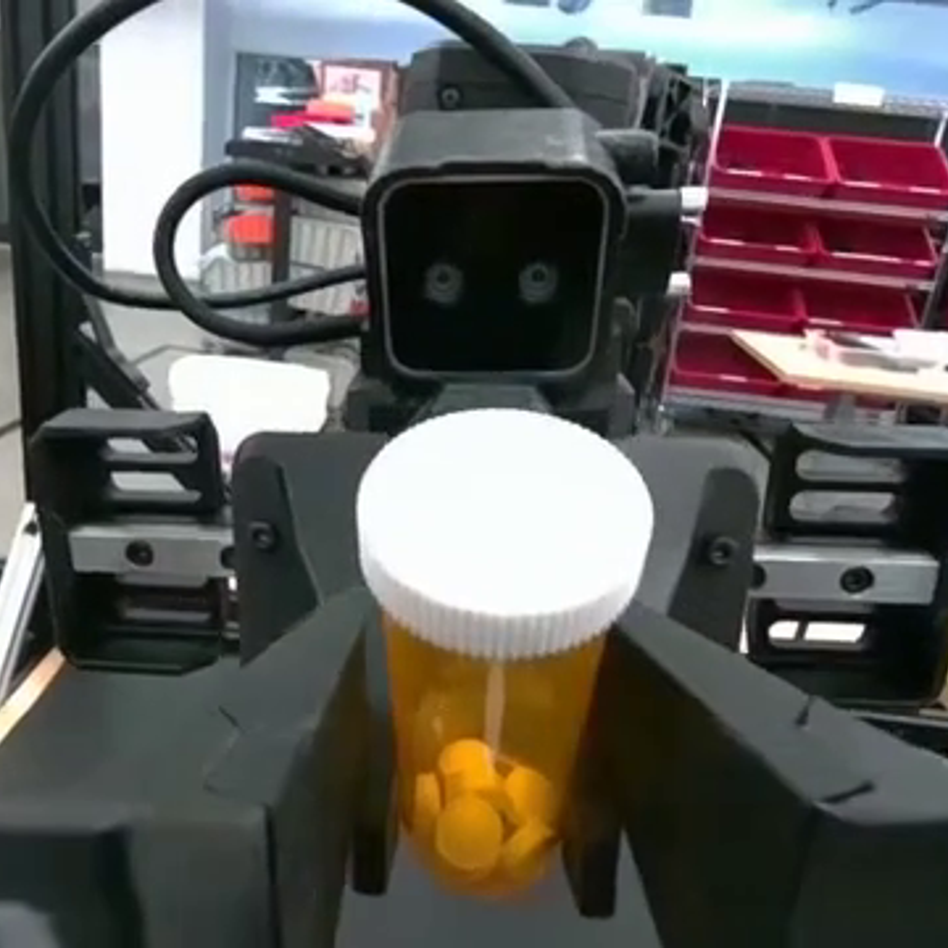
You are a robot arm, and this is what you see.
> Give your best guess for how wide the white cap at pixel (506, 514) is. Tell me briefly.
Best guess: 0.028 m.
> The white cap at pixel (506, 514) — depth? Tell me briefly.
About 0.083 m.
